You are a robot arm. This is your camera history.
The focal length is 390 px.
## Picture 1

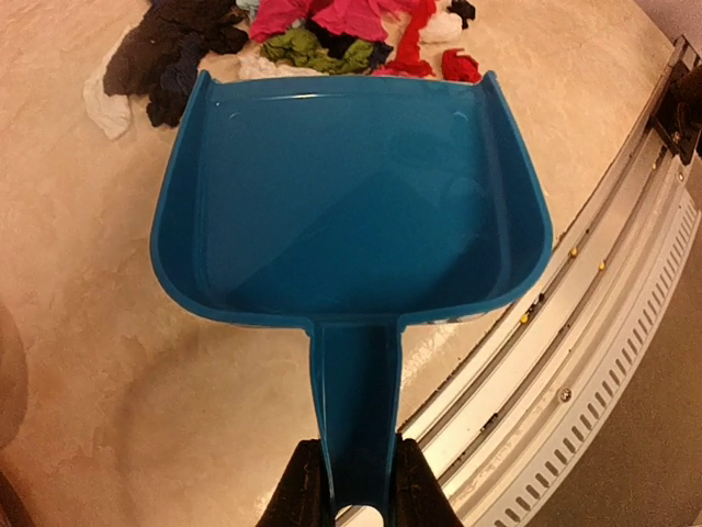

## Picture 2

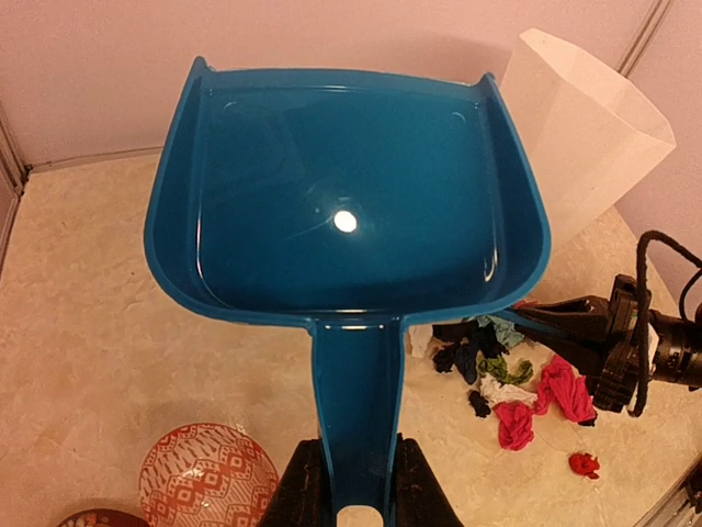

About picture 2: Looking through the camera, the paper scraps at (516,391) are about 415 mm away.
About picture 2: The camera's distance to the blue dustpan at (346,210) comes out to 124 mm.
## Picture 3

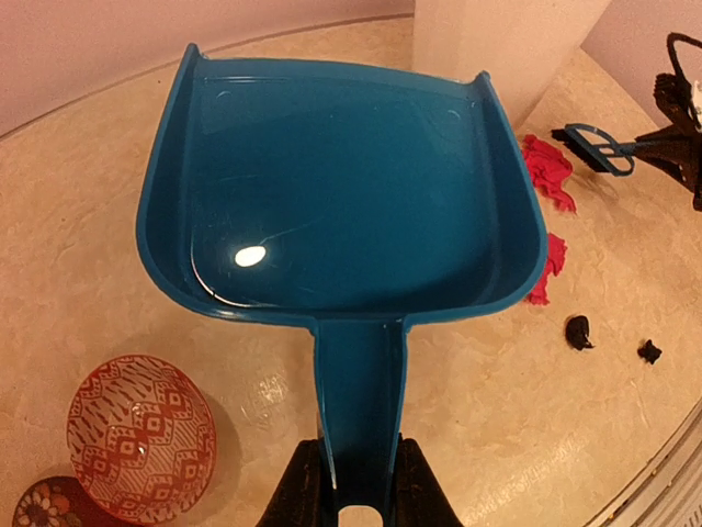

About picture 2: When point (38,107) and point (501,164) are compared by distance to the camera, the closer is point (501,164).
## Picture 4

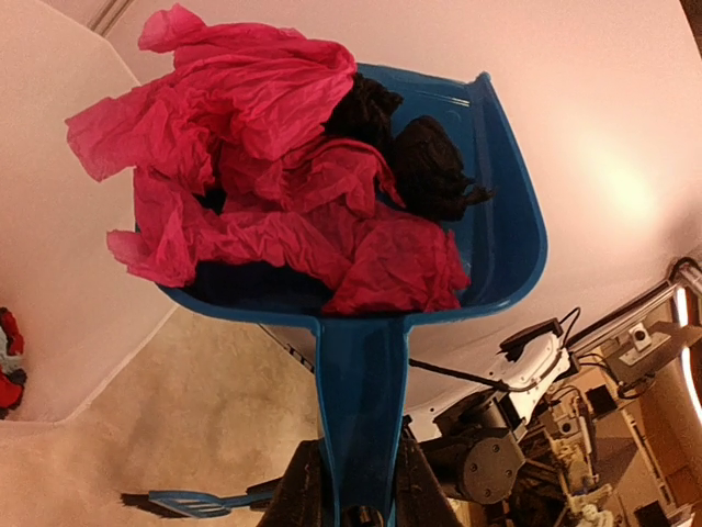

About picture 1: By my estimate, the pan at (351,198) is 131 mm from the camera.
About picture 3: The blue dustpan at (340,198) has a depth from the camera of 119 mm.
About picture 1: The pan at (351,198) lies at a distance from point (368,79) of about 55 mm.
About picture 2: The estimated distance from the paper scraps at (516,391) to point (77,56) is 702 mm.
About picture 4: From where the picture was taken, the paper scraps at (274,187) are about 100 mm away.
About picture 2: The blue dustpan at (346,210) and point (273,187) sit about 25 mm from each other.
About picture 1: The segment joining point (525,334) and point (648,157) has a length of 243 mm.
